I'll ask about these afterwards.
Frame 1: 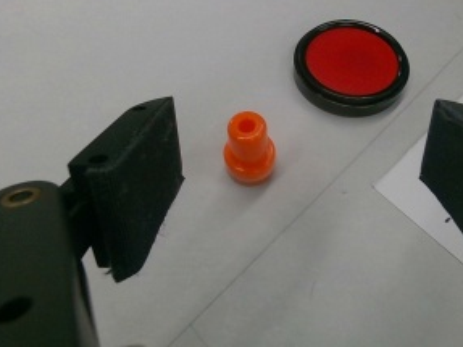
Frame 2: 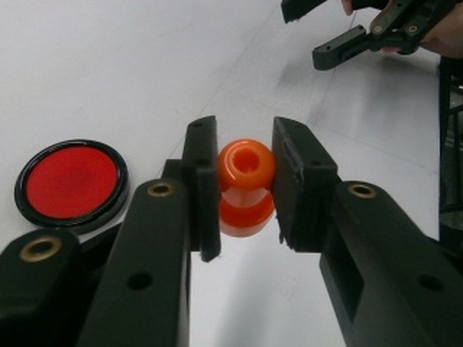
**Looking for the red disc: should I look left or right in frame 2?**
Left.

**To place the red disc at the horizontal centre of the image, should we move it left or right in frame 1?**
Left.

